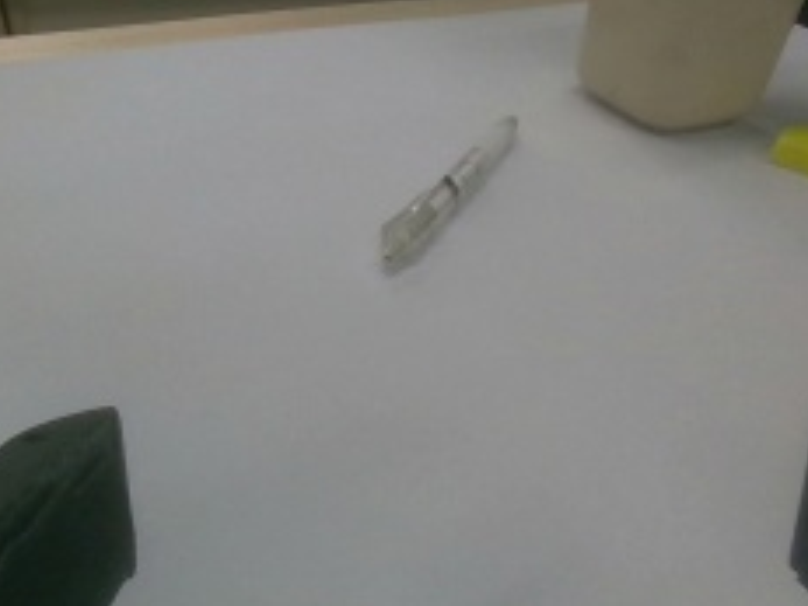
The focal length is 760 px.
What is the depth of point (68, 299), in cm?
23.8
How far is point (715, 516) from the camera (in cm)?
19.7
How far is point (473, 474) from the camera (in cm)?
20.0
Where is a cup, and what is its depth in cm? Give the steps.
Position in the image: (690, 40)
Opposite edges: (582, 52), (781, 52)
Size in the image = 781 - 582 = 199 px
Actual size ≈ 9.7 cm
Distance = focal length * actual size / size in the image = 760 * 9.7 / 199 = 37.0 cm
